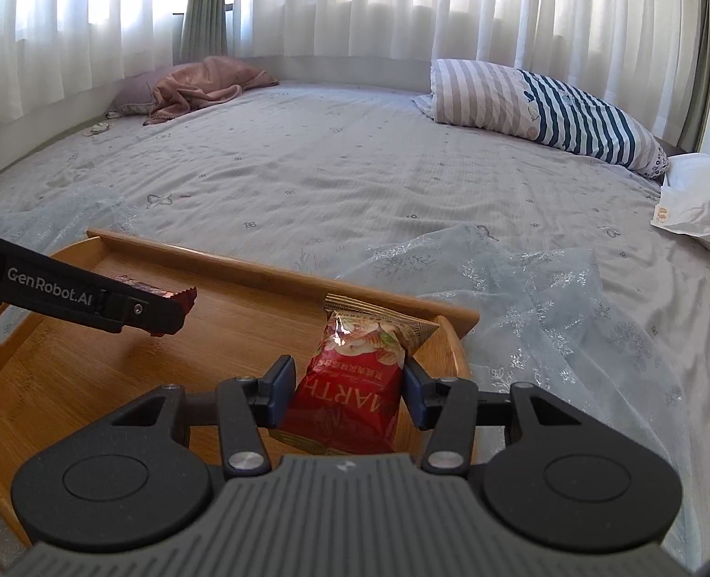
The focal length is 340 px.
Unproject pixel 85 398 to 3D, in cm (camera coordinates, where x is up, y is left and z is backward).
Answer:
(-7.3, 17.3, -16.2)

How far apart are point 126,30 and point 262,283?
135.3cm

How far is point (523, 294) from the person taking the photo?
0.26 m

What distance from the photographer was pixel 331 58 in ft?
4.11

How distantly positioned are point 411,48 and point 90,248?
1.39m

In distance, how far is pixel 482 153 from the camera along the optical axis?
646 mm

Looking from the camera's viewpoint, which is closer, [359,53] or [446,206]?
[446,206]

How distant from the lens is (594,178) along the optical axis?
64.6 centimetres

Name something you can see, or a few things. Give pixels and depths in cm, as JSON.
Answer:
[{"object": "red snack bag", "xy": [351, 396], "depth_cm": 11.6}, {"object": "pale blue glittery cloth", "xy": [557, 319], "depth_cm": 24.4}]

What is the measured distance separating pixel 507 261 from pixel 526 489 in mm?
270

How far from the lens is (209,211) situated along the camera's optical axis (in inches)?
14.26

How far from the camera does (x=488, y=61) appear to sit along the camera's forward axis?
1080 mm

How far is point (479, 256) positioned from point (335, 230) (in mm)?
143

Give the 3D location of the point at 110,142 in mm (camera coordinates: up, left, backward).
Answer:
(360, 610, -634)

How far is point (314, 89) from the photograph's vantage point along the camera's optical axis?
1.14 metres

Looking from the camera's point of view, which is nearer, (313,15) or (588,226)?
(588,226)

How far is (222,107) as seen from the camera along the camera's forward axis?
0.88m

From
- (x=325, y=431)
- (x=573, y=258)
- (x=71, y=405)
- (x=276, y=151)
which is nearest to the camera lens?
(x=325, y=431)
